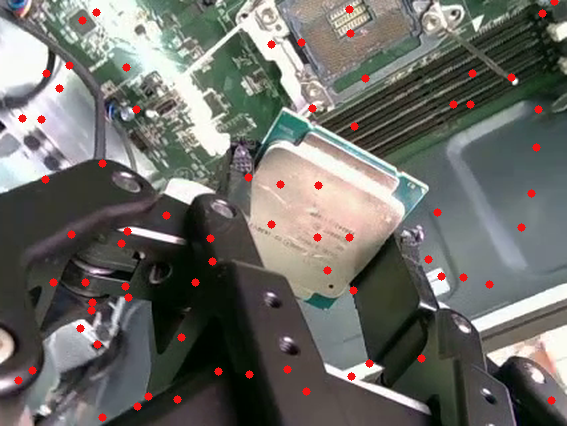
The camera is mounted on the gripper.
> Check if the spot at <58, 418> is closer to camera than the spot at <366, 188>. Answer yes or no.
no
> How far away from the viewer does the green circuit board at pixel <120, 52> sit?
29.1 centimetres
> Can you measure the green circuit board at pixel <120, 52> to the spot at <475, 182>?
20.3 centimetres
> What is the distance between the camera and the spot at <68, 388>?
30.0 centimetres
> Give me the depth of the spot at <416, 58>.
29.0 centimetres
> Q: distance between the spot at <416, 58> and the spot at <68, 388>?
27.1 centimetres
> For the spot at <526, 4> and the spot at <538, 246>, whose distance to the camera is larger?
the spot at <526, 4>
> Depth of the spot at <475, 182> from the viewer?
27.9 centimetres
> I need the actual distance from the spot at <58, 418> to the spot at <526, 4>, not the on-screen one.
33.5 centimetres
